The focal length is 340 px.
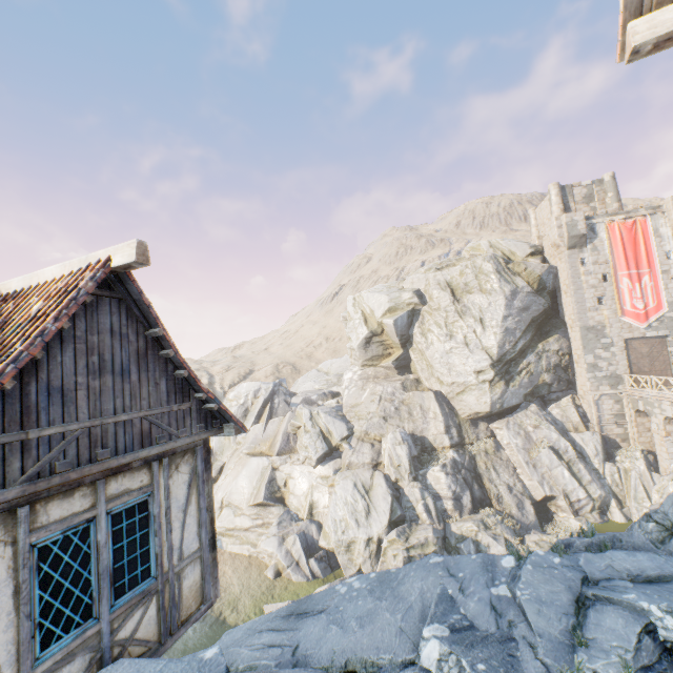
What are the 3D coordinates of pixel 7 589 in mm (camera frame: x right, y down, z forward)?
(-3567, 2745, 3652)

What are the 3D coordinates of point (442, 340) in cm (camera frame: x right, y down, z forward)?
(965, 34, 3073)

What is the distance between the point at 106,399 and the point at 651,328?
35.5 metres

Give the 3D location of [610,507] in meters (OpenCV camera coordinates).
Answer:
(19.26, 12.01, 23.66)

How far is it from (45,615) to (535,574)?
22.8ft

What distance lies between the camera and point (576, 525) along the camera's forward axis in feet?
75.3

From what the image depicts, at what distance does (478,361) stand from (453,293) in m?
6.99

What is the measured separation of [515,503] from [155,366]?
1068 inches

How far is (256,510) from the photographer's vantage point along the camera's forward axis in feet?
84.4

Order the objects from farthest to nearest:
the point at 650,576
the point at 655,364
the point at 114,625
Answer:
the point at 655,364 > the point at 650,576 > the point at 114,625

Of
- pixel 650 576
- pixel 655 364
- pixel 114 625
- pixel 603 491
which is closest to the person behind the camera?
pixel 114 625

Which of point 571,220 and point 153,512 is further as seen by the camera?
point 571,220

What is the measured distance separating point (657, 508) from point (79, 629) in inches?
521

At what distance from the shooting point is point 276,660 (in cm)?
459

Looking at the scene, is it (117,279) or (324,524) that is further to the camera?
(324,524)

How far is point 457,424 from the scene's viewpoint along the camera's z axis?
1124 inches

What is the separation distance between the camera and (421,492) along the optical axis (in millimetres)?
23984

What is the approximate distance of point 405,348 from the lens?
33.8 metres

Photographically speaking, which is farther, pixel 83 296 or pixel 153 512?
pixel 153 512

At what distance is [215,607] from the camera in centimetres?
1948

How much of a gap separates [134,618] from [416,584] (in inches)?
173

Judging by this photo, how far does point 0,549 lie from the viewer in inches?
143

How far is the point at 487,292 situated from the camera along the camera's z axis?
2994 centimetres
